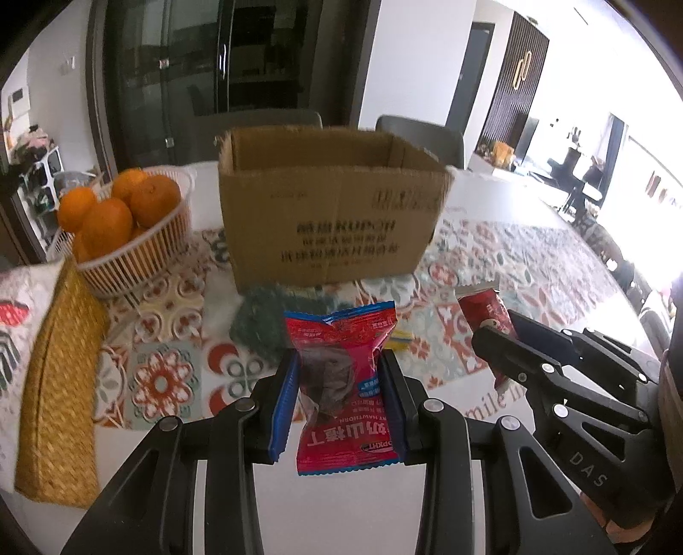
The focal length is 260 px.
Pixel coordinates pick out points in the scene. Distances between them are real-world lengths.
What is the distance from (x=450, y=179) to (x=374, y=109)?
1.337 m

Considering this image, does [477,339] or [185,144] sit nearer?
[477,339]

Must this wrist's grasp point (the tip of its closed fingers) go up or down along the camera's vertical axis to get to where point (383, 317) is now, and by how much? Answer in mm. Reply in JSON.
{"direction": "up", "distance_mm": 22}

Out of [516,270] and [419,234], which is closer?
[419,234]

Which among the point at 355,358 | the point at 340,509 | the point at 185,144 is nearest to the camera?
the point at 355,358

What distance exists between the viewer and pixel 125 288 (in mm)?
254

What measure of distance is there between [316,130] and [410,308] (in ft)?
0.844

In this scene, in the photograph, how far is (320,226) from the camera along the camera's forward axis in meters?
0.244

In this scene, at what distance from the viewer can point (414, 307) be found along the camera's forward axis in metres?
0.316

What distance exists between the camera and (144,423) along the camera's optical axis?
0.577ft

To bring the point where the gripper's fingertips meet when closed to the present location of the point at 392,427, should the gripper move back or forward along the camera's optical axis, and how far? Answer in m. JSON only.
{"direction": "back", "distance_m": 0.047}

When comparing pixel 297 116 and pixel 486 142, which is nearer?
pixel 297 116

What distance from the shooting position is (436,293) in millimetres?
337

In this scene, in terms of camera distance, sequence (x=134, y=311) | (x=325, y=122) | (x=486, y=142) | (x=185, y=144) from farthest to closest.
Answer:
(x=486, y=142) > (x=325, y=122) > (x=185, y=144) > (x=134, y=311)

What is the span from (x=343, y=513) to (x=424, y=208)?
0.302 metres

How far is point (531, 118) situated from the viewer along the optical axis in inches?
77.24

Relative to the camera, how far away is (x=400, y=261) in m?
0.318

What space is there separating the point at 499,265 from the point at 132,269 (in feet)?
1.839

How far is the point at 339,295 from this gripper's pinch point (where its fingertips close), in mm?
183

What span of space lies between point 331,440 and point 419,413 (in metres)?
0.048

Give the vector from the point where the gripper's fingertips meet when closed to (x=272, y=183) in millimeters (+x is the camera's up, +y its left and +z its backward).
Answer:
(120, 53, -64)

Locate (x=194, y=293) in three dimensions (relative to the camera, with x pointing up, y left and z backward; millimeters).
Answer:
(-4, 175, -284)

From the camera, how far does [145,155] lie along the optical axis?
3.631ft

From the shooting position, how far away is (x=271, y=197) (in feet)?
0.671

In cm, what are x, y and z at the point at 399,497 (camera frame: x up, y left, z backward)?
(-18.0, -5.3, -17.2)

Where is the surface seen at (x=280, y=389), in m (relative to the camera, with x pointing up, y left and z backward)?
(-0.035, 0.021, -0.087)

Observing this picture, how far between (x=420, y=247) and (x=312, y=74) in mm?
1511
